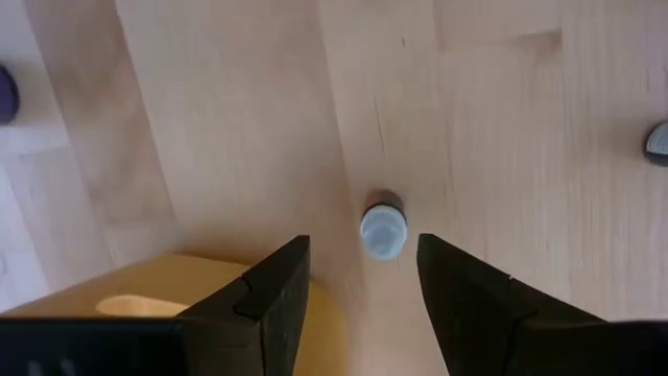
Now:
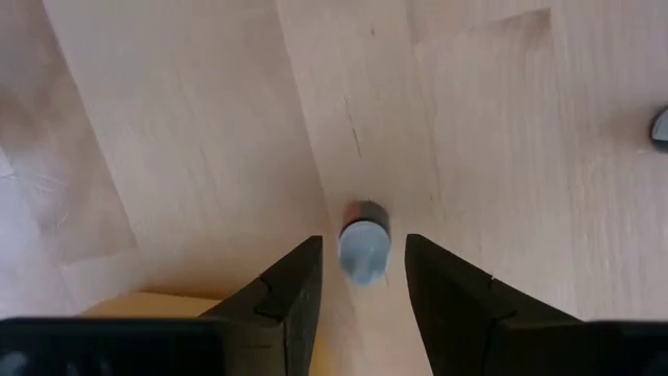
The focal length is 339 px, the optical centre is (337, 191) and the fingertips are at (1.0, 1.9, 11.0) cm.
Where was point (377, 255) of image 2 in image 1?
[395, 234]
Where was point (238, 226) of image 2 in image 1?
[266, 204]
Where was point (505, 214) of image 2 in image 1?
[510, 211]
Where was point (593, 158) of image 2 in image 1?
[591, 165]
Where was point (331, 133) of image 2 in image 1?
[359, 127]
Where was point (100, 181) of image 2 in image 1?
[147, 158]
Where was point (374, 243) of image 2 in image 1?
[392, 225]
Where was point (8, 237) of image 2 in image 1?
[59, 200]
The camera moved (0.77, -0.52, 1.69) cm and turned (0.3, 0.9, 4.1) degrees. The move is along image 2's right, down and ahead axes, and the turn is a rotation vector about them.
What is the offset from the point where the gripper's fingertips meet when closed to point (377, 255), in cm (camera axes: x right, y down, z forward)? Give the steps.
Match in image 1: (395, 234)
Lens distortion: small
Without the rotation = (395, 234) rotated by (-0.3, -0.9, -4.1) degrees = (393, 232)
Disparity in y = 232 - 255 = -23 px
Pixels from centre = 232 - 191 = 41 px
Depth = (focal length * move down - pixels from centre * move ahead) / disparity = (339 * (-0.52) - 41 * 1.69) / (-23) = (-176.28 - 69.29) / (-23) = -245.57 / (-23) = 10.7 cm
Right of the camera = (x - centre x) * depth / focal length = (377 - 337) * 10.7 / 339 = 1.3 cm
Down from the camera = (y - centre y) * depth / focal length = (255 - 191) * 10.7 / 339 = 2.0 cm
Offset = (right, down, depth) - fingertips = (1.3, 2.0, 10.7) - (1.0, 1.9, 11.0) = (0.3, 0.1, -0.3) cm
Would the fingertips close on that exact spot? yes
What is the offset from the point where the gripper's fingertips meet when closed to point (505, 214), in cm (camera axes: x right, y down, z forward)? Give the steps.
Match in image 1: (510, 211)
Lens distortion: small
Without the rotation = (510, 211) rotated by (-0.3, -0.9, -4.1) degrees = (504, 200)
Disparity in y = 200 - 214 = -14 px
Pixels from centre = 200 - 191 = 9 px
Depth = (focal length * move down - pixels from centre * move ahead) / disparity = (339 * (-0.52) - 9 * 1.69) / (-14) = (-176.28 - 15.21) / (-14) = -191.49 / (-14) = 13.7 cm
Right of the camera = (x - centre x) * depth / focal length = (505 - 337) * 13.7 / 339 = 6.8 cm
Down from the camera = (y - centre y) * depth / focal length = (214 - 191) * 13.7 / 339 = 0.9 cm
Offset = (right, down, depth) - fingertips = (6.8, 0.9, 13.7) - (1.0, 1.9, 11.0) = (5.8, -1.0, 2.7) cm
Would the fingertips close on that exact spot? no
